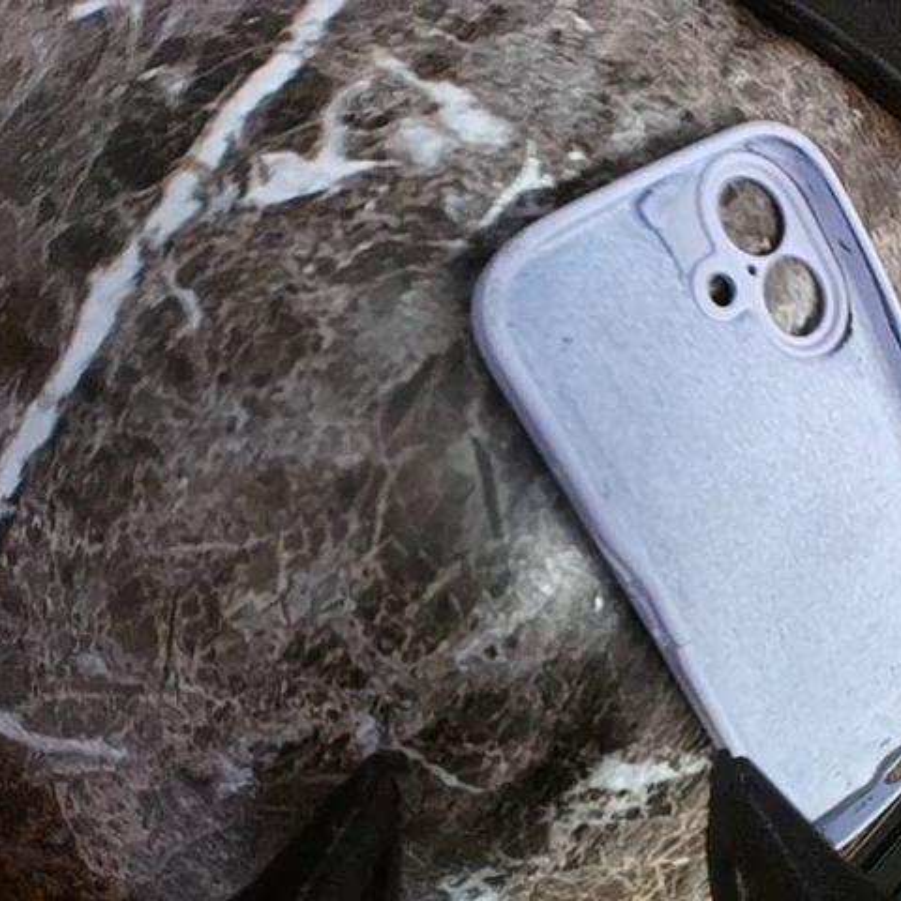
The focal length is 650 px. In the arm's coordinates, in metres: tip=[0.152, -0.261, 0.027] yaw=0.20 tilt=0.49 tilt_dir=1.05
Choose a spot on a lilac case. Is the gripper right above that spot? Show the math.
Lilac case: at (757, 473)
Where the gripper would land: (524, 748)
Gap right in the picture: about 0.044 m
Gap up in the picture: about 0.048 m
Picture right, in the arm's axes = (cos(yaw), sin(yaw)) = (cos(0.20), sin(0.20)) = (0.980, 0.199)
Picture up, in the arm's axes = (-sin(yaw), cos(yaw)) = (-0.199, 0.980)
Move = gap right * picture right + gap up * picture up = 0.044 * (0.980, 0.199) + 0.048 * (-0.199, 0.980) = (0.034, 0.056) m
Target = tip + move = (0.152, -0.261) + (0.034, 0.056) = (0.186, -0.205) m
Distance to move = sqrt(0.034^2 + 0.056^2) = 0.066 m
Lined up (within 0.02 m)? 0.066 >= 0.02, so no
